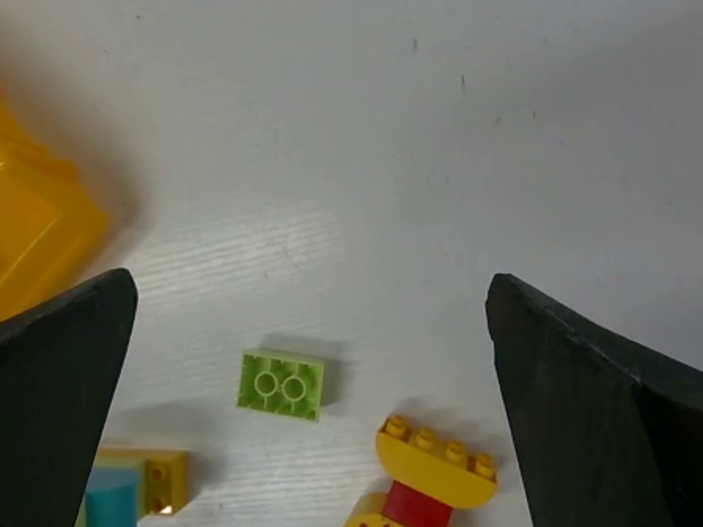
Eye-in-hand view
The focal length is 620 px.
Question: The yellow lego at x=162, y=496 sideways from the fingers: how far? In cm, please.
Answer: 8.8 cm to the left

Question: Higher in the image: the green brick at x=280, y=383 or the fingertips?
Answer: the fingertips

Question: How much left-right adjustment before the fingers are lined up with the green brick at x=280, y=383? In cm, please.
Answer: 2.3 cm to the left

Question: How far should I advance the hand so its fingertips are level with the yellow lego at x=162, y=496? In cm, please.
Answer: about 1.5 cm

